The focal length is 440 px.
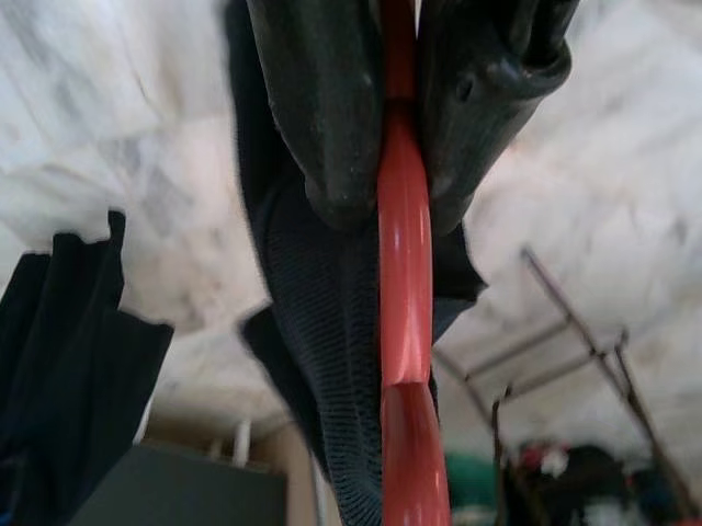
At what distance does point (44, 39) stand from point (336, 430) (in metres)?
0.904

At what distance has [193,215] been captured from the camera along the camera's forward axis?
0.993 meters

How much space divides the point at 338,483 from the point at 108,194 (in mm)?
1003

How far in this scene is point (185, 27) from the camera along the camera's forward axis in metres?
0.726

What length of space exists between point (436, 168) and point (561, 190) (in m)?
1.076

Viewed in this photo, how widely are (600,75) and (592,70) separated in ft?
0.068

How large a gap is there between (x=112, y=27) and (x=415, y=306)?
33.96 inches

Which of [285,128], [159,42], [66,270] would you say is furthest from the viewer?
[66,270]

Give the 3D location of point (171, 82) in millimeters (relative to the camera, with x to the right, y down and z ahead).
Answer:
(-323, -337, 786)

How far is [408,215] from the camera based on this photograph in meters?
0.067

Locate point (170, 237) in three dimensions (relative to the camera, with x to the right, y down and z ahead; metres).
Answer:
(-0.427, -0.075, 1.036)

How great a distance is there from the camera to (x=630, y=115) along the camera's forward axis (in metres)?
0.896

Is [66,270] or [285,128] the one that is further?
[66,270]

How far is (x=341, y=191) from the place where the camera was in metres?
0.075

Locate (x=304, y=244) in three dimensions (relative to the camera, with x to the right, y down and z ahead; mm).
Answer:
(-12, -6, 111)

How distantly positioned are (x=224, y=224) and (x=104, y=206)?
257 millimetres

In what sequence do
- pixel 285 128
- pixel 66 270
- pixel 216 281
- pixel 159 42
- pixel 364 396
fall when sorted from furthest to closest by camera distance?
pixel 216 281 > pixel 66 270 > pixel 159 42 > pixel 364 396 > pixel 285 128

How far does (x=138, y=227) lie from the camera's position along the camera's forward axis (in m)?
1.007

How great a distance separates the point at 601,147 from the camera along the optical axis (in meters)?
0.942

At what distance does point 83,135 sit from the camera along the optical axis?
0.841 metres

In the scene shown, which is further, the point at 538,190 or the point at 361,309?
the point at 538,190

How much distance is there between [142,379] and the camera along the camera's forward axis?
79.9 centimetres

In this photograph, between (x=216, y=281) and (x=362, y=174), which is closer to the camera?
(x=362, y=174)
